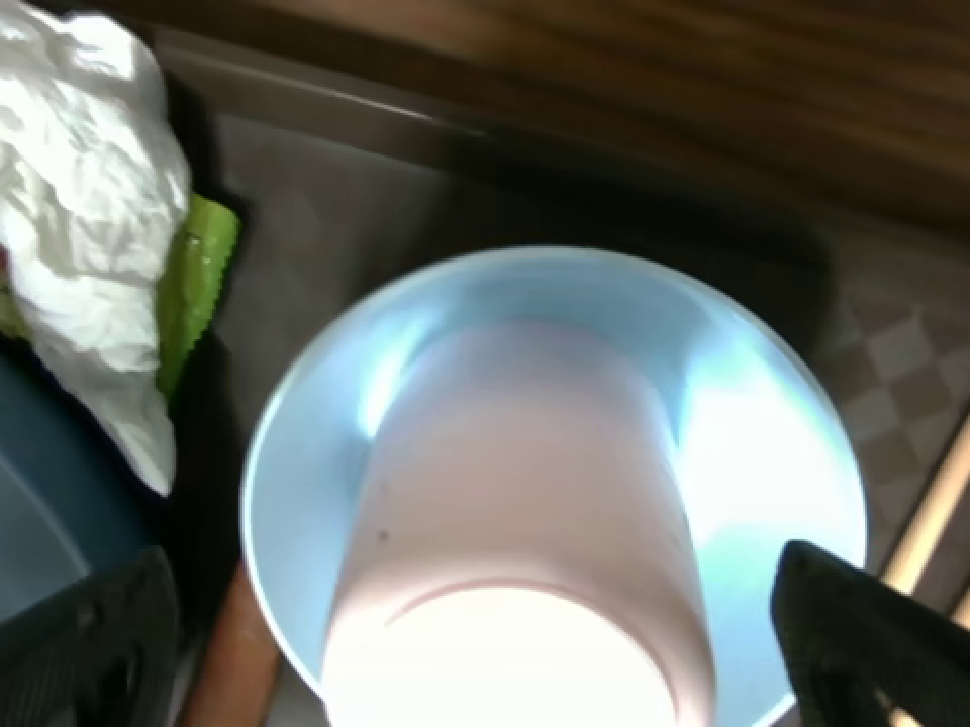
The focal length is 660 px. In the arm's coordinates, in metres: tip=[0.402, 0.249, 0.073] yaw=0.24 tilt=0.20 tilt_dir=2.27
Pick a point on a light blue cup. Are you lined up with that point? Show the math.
Light blue cup: at (768, 475)
Where the gripper would land: (457, 601)
Offset right in the picture ≈ 0.057 m
Offset up in the picture ≈ 0.003 m
Picture right, in the arm's axes = (cos(yaw), sin(yaw)) = (cos(0.24), sin(0.24)) = (0.971, 0.238)
Picture up, in the arm's axes = (-sin(yaw), cos(yaw)) = (-0.238, 0.971)
Move = offset right × picture right + offset up × picture up = 0.057 × (0.971, 0.238) + 0.003 × (-0.238, 0.971) = (0.055, 0.016) m
Goal = tip + move = (0.402, 0.249) + (0.055, 0.016) = (0.457, 0.265) m
Distance to move = √(0.055² + 0.016²) = 0.057 m
Lined up (within 0.02 m)? 0.057 ≥ 0.02, so no
